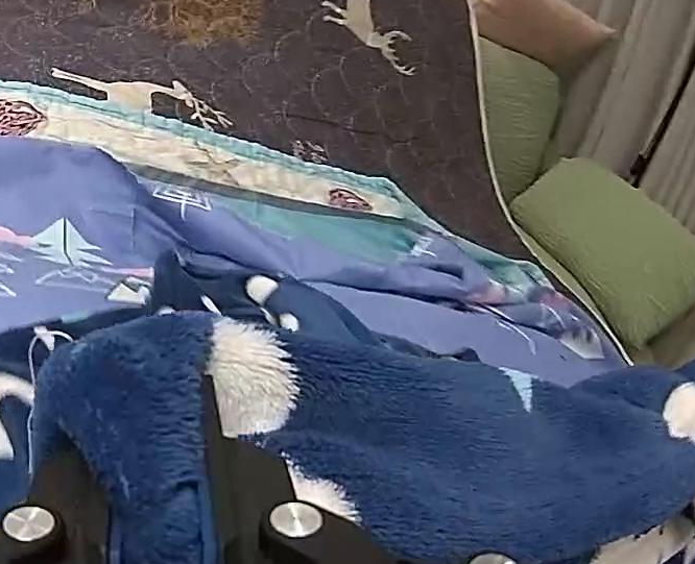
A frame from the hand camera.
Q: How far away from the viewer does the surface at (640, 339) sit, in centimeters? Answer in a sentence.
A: The camera sees the surface at (640, 339) at a depth of 128.2 centimeters.
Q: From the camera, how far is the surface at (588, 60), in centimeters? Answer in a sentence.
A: The camera is separated from the surface at (588, 60) by 172.9 centimeters.
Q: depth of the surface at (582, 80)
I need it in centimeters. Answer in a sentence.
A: The distance from the camera to the surface at (582, 80) is 176.2 centimeters.
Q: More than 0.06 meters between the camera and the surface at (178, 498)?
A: Yep.
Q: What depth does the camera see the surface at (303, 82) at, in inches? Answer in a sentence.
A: The estimated depth of the surface at (303, 82) from the camera is 50.0 inches.
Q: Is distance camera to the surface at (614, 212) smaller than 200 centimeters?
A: Yep.
